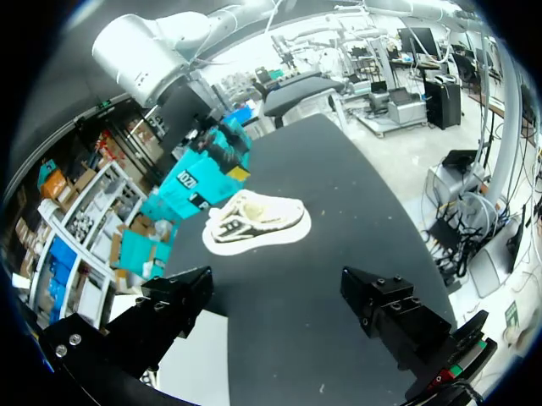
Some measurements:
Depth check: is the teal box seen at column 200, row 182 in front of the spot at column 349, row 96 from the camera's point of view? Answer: Yes
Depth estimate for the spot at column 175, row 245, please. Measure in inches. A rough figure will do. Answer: 21 inches
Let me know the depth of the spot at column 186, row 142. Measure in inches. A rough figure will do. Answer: 9 inches
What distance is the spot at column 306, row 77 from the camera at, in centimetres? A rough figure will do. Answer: 211 centimetres
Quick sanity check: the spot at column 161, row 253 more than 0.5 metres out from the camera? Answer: Yes
